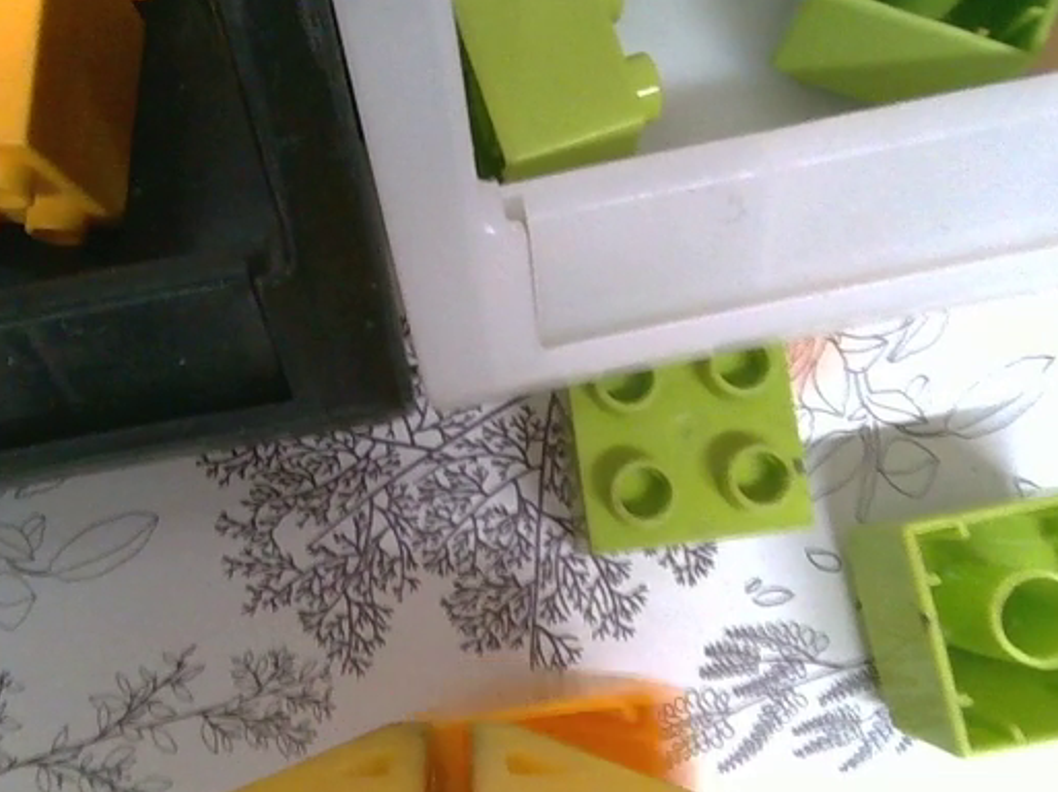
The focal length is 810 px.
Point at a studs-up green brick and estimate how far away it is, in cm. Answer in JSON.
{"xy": [689, 448], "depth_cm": 11.3}
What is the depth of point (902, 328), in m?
0.13
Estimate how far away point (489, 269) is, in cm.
9.2
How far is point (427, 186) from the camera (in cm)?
8.5
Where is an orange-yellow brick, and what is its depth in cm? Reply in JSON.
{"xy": [582, 716], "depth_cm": 12.7}
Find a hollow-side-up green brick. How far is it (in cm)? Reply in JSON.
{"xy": [984, 619], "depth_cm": 10.7}
